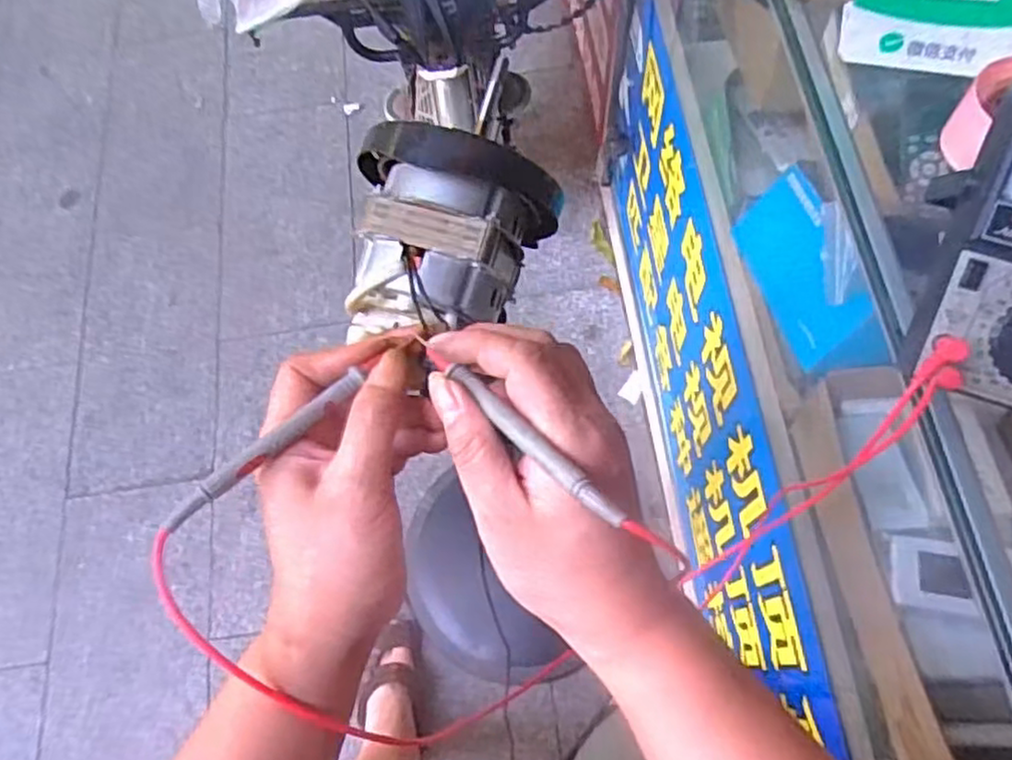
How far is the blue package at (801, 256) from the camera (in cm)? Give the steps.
Edges: (787, 168), (881, 364)
True span: about 20.1 cm
Apparent span = sqrt((881 - 787)^2 + (364 - 168)^2) = 217 px
Focal length: about 720 px
Depth = focal length * true span / apparent span = 720 * 20.1 / 217 = 66.7 cm
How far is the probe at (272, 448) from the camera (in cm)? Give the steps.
Edges: (160, 527), (365, 373)
True span: about 11.6 cm
Apparent span = sqrt((365 - 160)^2 + (527 - 373)^2) = 256 px
Depth = focal length * true span / apparent span = 720 * 11.6 / 256 = 32.6 cm
